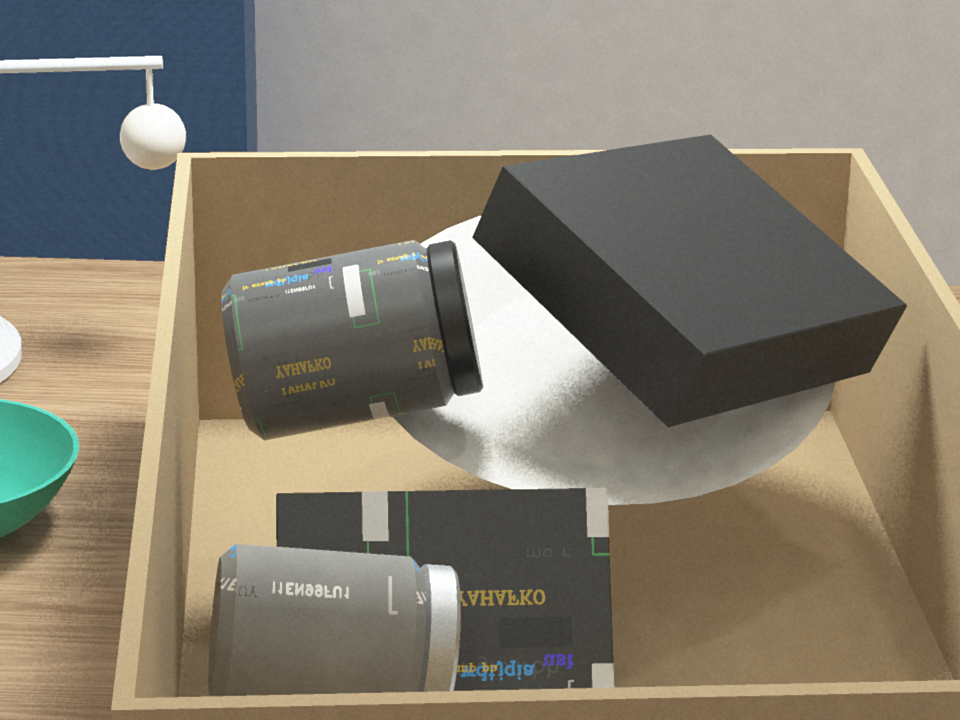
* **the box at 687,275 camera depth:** 1.2 meters.
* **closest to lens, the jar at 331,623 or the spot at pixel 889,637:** The jar at 331,623.
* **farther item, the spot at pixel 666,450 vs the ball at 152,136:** The ball at 152,136.
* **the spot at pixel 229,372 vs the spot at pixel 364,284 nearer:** The spot at pixel 364,284.
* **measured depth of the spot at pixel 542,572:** 1.2 meters.
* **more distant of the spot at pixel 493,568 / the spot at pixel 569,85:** The spot at pixel 569,85.
